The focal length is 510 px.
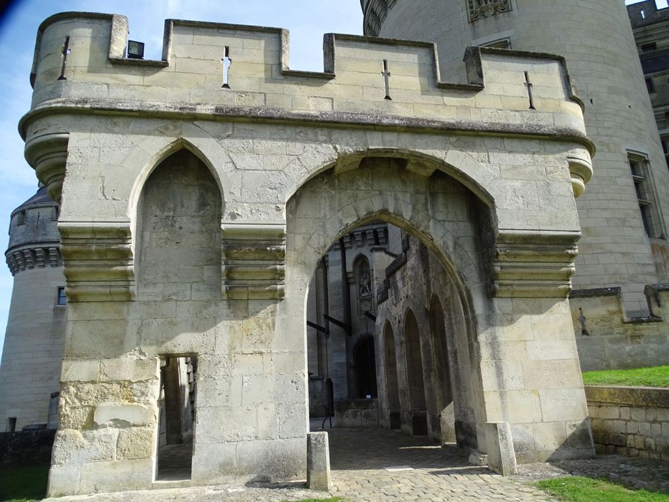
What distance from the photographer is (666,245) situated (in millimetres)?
14594

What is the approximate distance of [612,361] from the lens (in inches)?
399

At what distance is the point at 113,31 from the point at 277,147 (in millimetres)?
2857

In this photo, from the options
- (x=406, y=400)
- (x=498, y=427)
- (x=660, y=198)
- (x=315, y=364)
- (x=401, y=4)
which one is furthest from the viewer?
(x=315, y=364)

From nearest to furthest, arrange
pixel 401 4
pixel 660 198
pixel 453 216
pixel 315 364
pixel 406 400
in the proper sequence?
pixel 453 216
pixel 406 400
pixel 660 198
pixel 401 4
pixel 315 364

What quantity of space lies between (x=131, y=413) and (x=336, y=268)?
61.3 feet

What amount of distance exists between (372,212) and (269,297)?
2.11 metres

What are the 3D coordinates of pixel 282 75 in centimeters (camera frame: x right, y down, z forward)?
(-77, -259, 747)

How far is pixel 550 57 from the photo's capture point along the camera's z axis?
8.55 m

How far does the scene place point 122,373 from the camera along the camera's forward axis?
6.50 metres

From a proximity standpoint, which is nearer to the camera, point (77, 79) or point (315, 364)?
point (77, 79)

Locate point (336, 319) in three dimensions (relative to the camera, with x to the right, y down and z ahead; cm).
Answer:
(11, 321, 2388)

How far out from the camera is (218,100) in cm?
722

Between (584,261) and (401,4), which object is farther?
(401,4)

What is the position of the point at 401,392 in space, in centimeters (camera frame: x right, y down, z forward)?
(172, 364, 1307)

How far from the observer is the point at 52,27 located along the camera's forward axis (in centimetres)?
730

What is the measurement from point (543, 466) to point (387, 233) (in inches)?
712

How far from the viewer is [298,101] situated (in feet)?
24.3

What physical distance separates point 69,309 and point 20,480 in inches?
152

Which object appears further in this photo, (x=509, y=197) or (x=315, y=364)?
(x=315, y=364)

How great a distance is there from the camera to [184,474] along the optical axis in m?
6.79

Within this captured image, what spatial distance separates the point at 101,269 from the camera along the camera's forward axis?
21.4 feet

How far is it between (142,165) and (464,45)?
12684 mm
